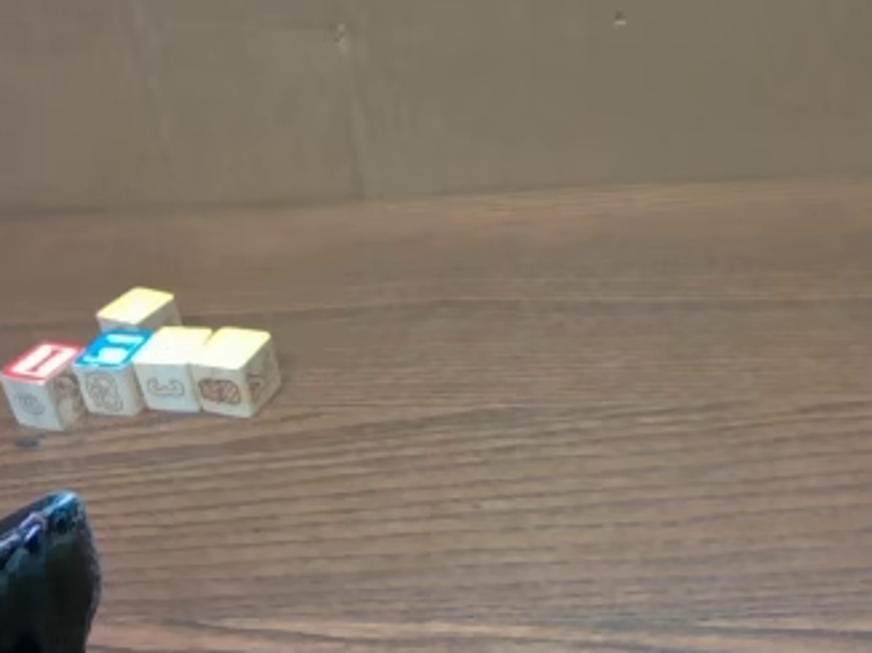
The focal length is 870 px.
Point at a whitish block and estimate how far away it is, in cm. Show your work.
Pixel: (38, 378)
Opposite edges: (41, 343), (41, 426)
Apparent size = 426 - 343 = 83 px
Real size: about 4.1 cm
Depth = focal length * real size / apparent size = 870 * 4.1 / 83 = 43.0 cm
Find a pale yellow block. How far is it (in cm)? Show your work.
Pixel: (145, 309)
Opposite edges: (99, 310), (174, 306)
Apparent size = sqrt((174 - 99)^2 + (310 - 306)^2) = 75 px
Real size: about 4.1 cm
Depth = focal length * real size / apparent size = 870 * 4.1 / 75 = 47.6 cm
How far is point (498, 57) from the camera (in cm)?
59.6
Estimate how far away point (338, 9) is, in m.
0.590
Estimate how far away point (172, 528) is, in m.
0.357
